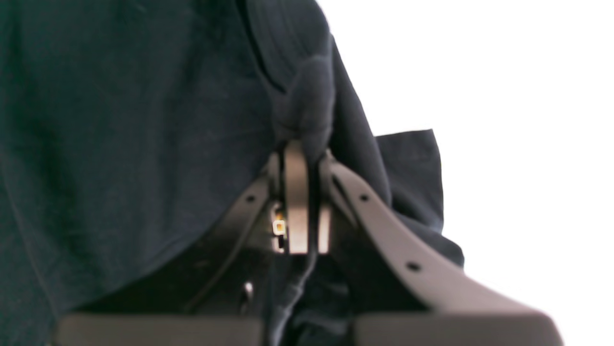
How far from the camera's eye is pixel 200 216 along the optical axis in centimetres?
16.4

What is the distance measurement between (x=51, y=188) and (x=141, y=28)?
0.387ft

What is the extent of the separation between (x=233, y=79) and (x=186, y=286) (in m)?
0.137

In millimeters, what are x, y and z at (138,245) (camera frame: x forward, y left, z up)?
(168, 108, -46)

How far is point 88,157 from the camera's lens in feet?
0.553

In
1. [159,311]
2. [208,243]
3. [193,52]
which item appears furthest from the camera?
[193,52]

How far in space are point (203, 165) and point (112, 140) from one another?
63 millimetres

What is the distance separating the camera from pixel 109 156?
0.168m

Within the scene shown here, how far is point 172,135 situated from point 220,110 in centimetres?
3.5

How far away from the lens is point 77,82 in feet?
0.542

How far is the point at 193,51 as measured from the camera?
0.160 meters

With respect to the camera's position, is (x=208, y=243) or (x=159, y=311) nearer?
(x=159, y=311)

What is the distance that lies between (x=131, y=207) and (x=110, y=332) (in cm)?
15.4

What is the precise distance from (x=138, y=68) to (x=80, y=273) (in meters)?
0.137

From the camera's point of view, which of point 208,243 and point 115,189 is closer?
point 208,243

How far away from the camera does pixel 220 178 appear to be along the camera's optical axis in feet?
0.536

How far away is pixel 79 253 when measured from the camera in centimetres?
16.9

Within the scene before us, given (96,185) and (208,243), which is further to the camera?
(96,185)

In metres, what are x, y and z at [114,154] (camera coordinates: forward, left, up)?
(0.168, 0.124, 0.012)

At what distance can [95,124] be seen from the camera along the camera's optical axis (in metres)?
0.168

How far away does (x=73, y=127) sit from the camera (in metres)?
0.168

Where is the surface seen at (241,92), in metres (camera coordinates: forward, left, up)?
(0.161, 0.041, 0.049)

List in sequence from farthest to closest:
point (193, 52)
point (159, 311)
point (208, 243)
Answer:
point (193, 52)
point (208, 243)
point (159, 311)
